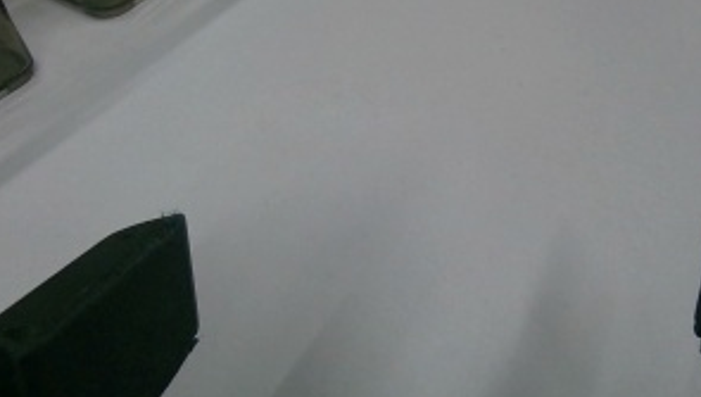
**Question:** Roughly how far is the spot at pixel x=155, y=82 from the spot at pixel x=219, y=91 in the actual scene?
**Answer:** About 23 mm, straight-line.

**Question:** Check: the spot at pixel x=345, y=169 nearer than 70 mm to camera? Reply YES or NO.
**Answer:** NO.

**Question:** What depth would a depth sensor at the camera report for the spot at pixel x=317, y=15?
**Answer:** 216 mm or so.

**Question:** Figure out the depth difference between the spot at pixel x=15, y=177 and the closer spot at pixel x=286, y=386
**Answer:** It's 37 mm farther away.

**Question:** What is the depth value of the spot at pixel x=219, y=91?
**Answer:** 187 mm, roughly.

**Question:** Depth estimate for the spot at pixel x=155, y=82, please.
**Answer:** I'd estimate 189 mm.

